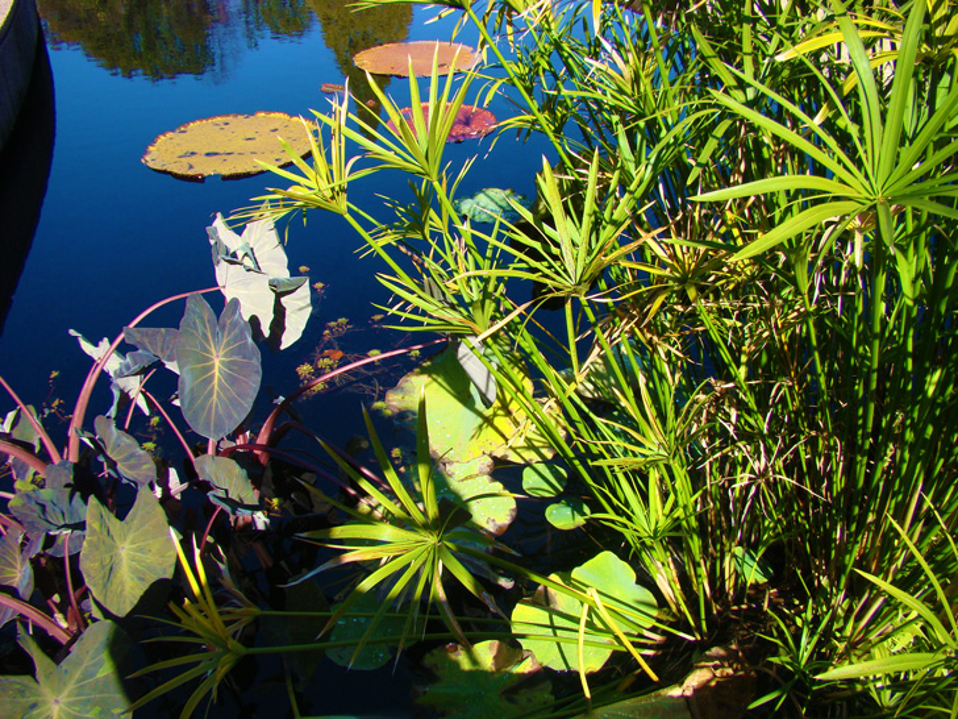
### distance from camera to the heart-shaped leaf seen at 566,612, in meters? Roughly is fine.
Depth: 1.2 m.

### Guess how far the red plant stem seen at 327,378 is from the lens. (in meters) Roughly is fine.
1.5 m from the camera.

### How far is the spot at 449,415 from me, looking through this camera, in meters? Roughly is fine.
It's roughly 1.6 m from the lens.

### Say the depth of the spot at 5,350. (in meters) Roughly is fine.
About 1.9 m from the camera.

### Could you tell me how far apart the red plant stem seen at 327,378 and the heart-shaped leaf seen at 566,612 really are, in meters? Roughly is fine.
I'd say 0.6 m.

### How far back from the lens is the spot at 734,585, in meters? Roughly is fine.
Depth: 1.3 m.

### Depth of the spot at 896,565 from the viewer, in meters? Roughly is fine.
The depth is 1.1 m.

